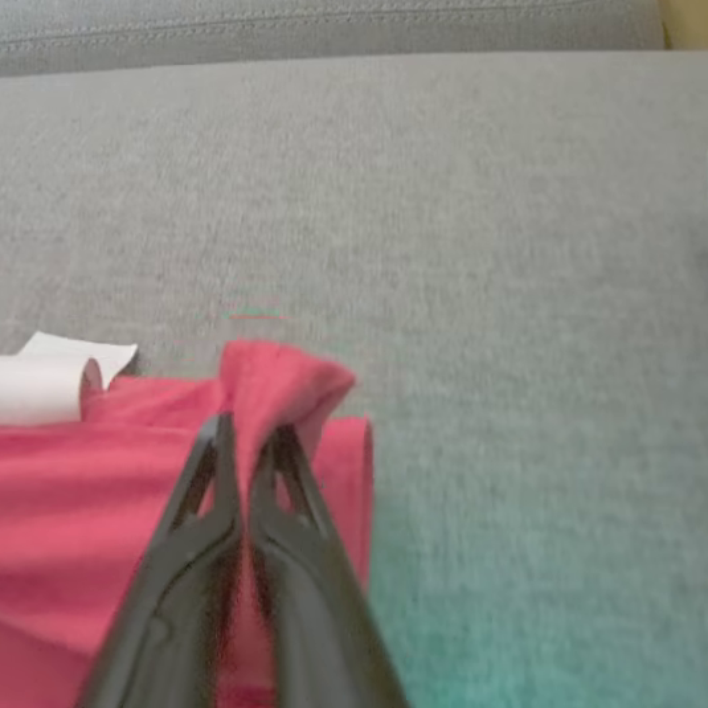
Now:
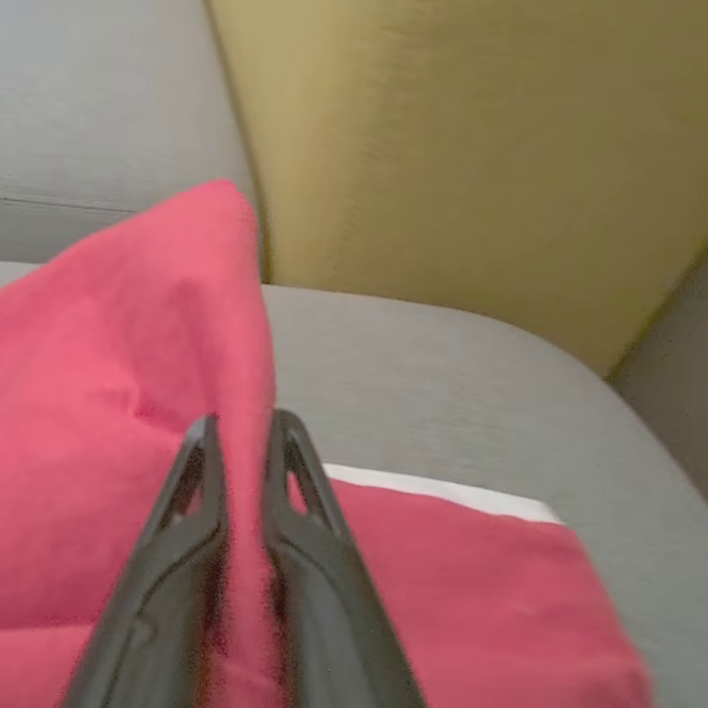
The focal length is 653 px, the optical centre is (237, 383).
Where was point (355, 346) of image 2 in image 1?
out of view
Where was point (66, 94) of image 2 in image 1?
out of view
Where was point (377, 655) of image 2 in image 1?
on the gripper
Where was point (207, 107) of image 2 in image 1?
out of view
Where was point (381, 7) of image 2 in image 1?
out of view
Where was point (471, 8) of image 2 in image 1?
out of view
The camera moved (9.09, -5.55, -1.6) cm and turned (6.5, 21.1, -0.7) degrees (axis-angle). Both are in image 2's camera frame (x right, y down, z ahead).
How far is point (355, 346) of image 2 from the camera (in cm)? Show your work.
Match in image 1: out of view, so can't triangulate
Depth ~ 32.7 cm
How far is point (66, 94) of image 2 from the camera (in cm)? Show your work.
Match in image 1: out of view, so can't triangulate
Depth ~ 51.4 cm
